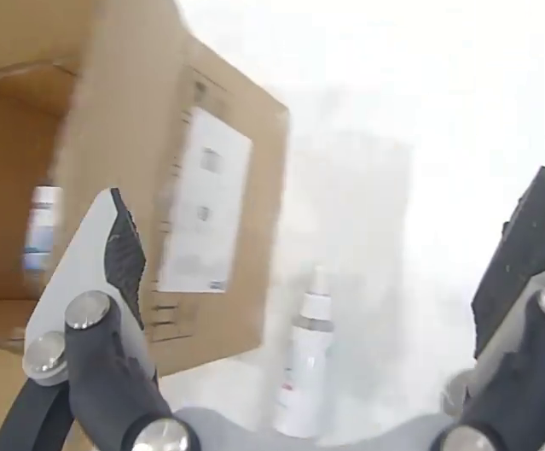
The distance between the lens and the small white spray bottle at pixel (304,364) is 33.9 centimeters.
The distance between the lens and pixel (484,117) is 31.8 centimeters.
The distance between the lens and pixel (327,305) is 34.8 centimeters.
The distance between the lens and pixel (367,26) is 38.1 centimeters.
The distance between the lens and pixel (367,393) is 34.8 centimeters.
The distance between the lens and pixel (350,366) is 35.7 centimeters.
